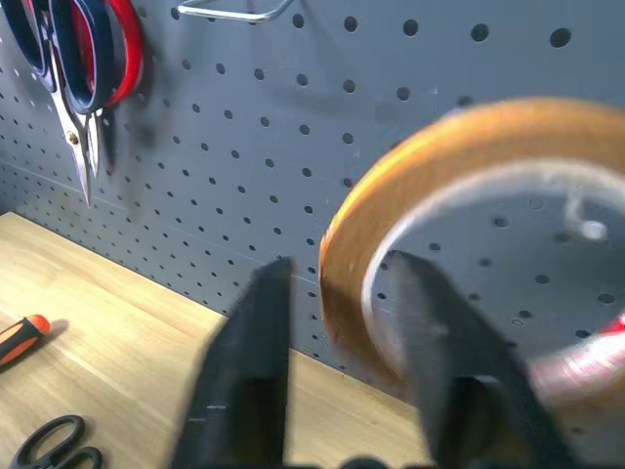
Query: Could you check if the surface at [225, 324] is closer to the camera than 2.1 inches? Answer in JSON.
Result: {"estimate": false}
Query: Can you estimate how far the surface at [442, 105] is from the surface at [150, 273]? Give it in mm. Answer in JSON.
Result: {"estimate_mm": 339}
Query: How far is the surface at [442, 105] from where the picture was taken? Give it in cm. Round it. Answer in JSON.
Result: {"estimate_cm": 17}
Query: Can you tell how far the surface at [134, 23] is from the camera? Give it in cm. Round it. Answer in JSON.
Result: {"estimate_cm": 22}
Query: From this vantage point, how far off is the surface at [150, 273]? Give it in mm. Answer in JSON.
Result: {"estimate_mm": 404}
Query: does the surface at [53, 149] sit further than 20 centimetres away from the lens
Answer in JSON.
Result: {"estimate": true}
